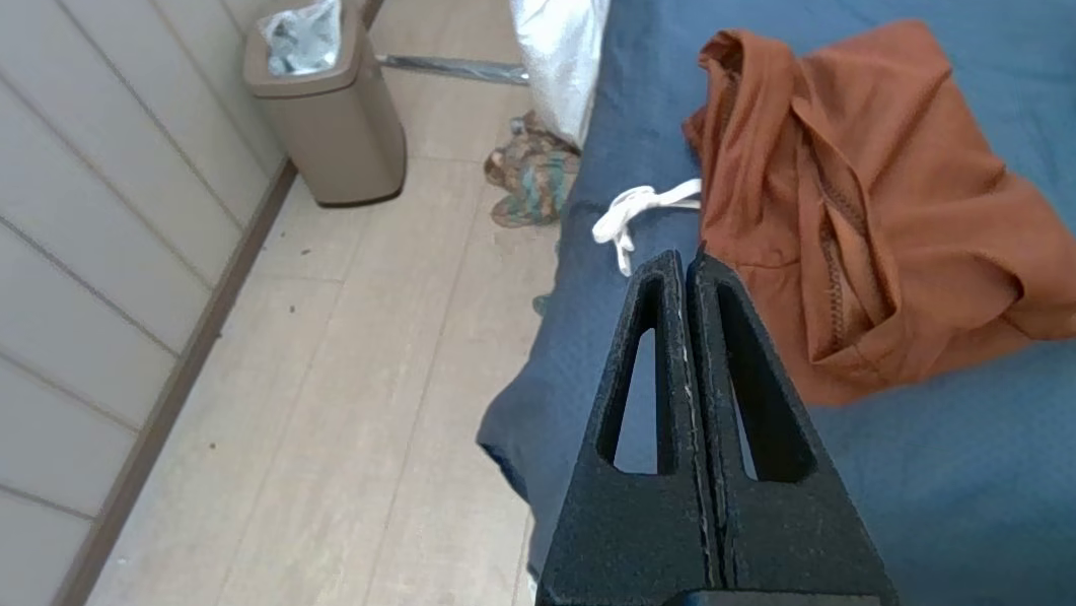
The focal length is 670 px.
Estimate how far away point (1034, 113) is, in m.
0.566
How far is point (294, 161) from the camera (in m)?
1.163
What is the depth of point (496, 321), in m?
1.135
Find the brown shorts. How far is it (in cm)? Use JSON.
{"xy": [887, 216], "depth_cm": 40.4}
